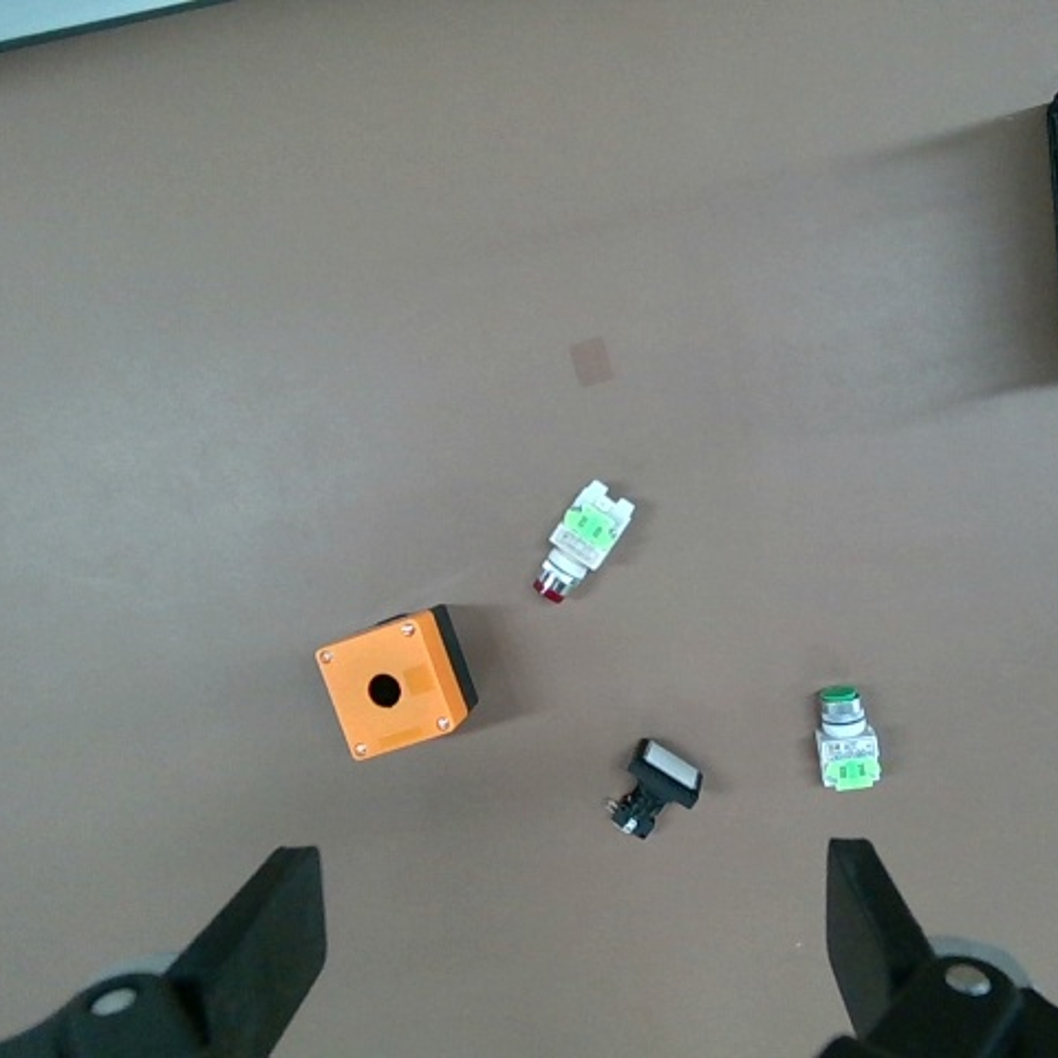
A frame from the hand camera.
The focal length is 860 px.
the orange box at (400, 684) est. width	0.09 metres
